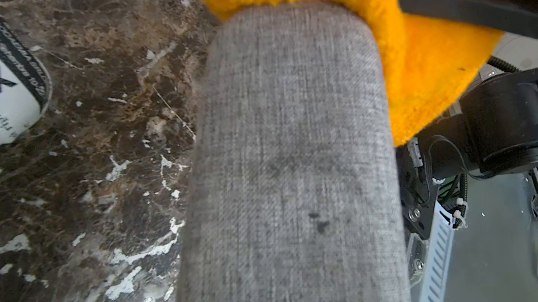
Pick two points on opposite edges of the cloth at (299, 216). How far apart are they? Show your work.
Actual size: about 5.7 cm
Endpoints: (186, 216), (400, 216)
Size in pixels = 400 - 186 = 214 px
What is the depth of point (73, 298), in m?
0.158
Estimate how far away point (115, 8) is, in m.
0.219
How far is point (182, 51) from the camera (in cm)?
24.2
